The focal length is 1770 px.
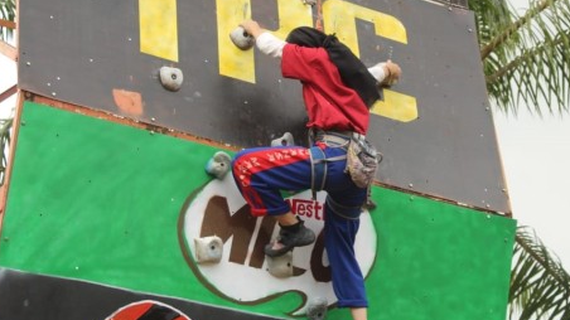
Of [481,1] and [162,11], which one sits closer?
[162,11]

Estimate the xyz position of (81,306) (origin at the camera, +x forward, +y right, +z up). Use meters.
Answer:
(9.78, -1.12, -0.81)

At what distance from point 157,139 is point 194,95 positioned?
472 mm

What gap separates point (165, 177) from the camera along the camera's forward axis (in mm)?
10347

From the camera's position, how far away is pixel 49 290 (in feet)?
31.8

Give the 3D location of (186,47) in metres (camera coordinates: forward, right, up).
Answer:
(10.86, -0.61, 0.69)

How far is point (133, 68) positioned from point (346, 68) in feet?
4.22

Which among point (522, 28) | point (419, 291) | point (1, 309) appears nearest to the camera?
point (1, 309)

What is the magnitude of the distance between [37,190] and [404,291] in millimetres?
2589

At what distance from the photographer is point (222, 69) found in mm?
10912

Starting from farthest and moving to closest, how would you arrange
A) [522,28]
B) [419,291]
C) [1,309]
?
[522,28] → [419,291] → [1,309]

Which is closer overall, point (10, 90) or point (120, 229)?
point (120, 229)

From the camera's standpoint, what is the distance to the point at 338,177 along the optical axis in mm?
10396

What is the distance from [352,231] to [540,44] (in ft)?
14.7

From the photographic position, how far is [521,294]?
14880mm

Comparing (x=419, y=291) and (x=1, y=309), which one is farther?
(x=419, y=291)

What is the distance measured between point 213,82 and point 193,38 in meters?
0.32

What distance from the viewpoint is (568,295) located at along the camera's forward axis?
1478 cm

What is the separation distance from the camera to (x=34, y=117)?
9905 mm

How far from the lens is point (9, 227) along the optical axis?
965 cm

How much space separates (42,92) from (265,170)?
136 cm

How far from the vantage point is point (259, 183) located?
33.8 ft

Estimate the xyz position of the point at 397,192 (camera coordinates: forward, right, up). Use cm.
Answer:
(1129, 72, -21)
